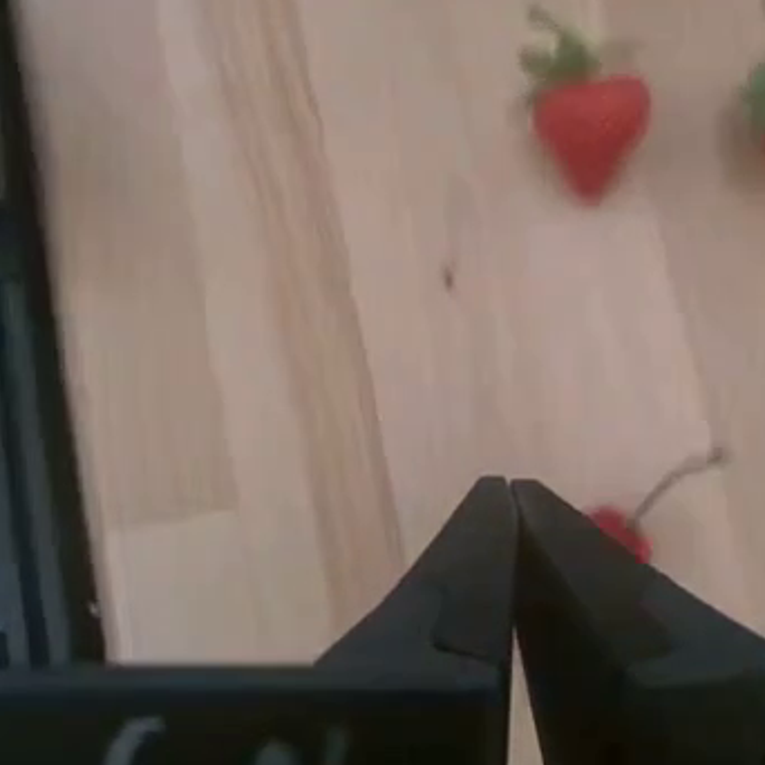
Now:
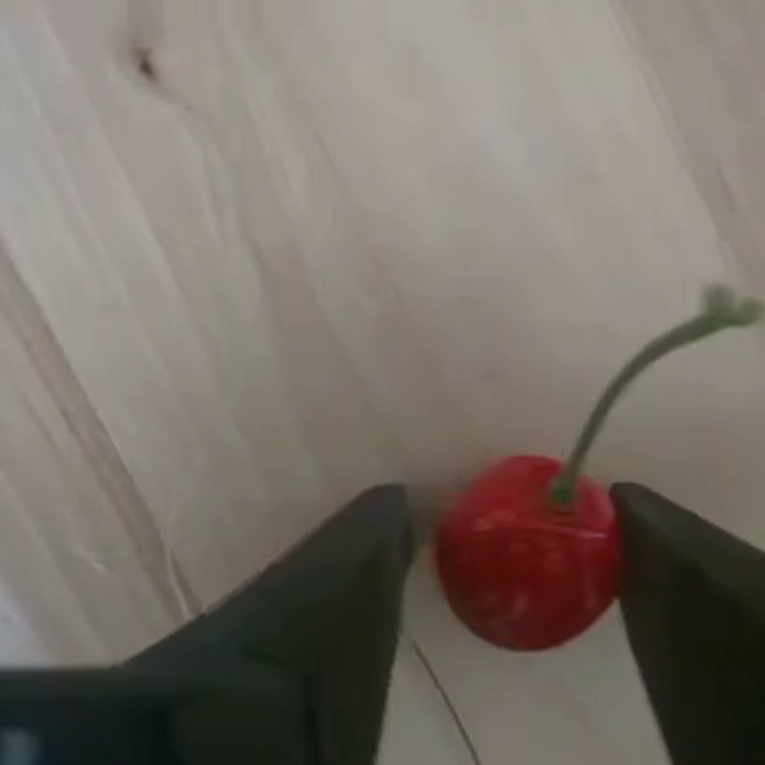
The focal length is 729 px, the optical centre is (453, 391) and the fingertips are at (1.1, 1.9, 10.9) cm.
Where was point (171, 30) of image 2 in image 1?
[464, 266]
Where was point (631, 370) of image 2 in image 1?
[665, 475]
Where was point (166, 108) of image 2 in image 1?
[453, 303]
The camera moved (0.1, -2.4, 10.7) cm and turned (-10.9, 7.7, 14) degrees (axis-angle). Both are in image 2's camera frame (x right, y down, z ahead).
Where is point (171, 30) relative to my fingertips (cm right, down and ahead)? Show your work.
Same point in image 1: (464, 266)
Lens distortion: small
Without the rotation = (464, 266) rotated by (10.9, -7.7, -14) degrees = (314, 129)
Disparity in x = 314 - 171 = 143 px
Pixels from centre = 314 - 453 = -139 px
Depth = (focal length · move right - pixels from centre · move ahead) / disparity = (729 · 0.1 - (-139) · 10.7) / 143 = (72.9 - (-1487.3)) / 143 = 1560.2 / 143 = 10.9 cm
Right of the camera = (x - centre x) · depth / focal length = (171 - 453) · 10.9 / 729 = -4.2 cm
Down from the camera = (y - centre y) · depth / focal length = (30 - 391) · 10.9 / 729 = -5.4 cm
Offset = (right, down, depth) - fingertips = (-4.2, -5.4, 10.9) - (1.1, 1.9, 10.9) = (-5.3, -7.3, 0.0) cm
Would the fingertips close on that exact spot? no
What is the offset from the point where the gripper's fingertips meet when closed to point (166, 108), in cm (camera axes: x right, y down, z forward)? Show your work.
Same point in image 1: (453, 303)
Lens distortion: small
Without the rotation = (453, 303) rotated by (10.9, -7.7, -14) degrees = (313, 172)
Disparity in x = 313 - 166 = 147 px
Pixels from centre = 313 - 453 = -140 px
Depth = (focal length · move right - pixels from centre · move ahead) / disparity = (729 · 0.1 - (-140) · 10.7) / 147 = (72.9 - (-1498)) / 147 = 1570.9 / 147 = 10.7 cm
Right of the camera = (x - centre x) · depth / focal length = (166 - 453) · 10.7 / 729 = -4.2 cm
Down from the camera = (y - centre y) · depth / focal length = (108 - 391) · 10.7 / 729 = -4.2 cm
Offset = (right, down, depth) - fingertips = (-4.2, -4.2, 10.7) - (1.1, 1.9, 10.9) = (-5.3, -6.1, -0.2) cm
Would the fingertips close on that exact spot? no
